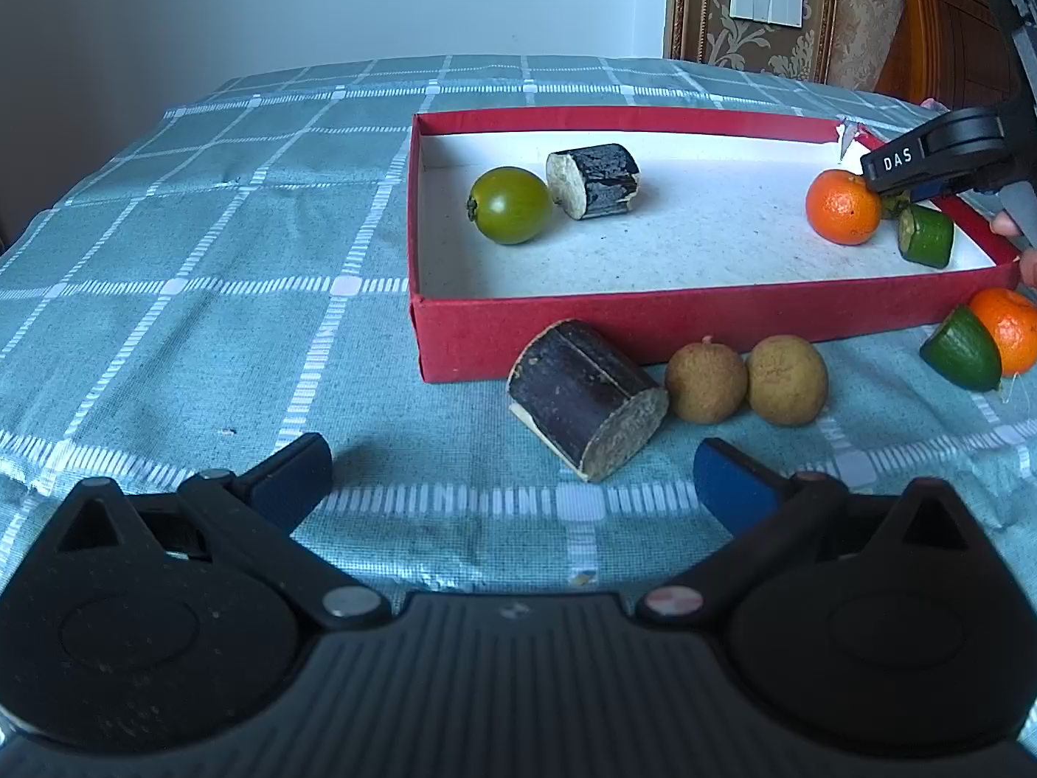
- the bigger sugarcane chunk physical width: 4.4 cm
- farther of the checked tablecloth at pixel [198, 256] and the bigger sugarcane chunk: The checked tablecloth
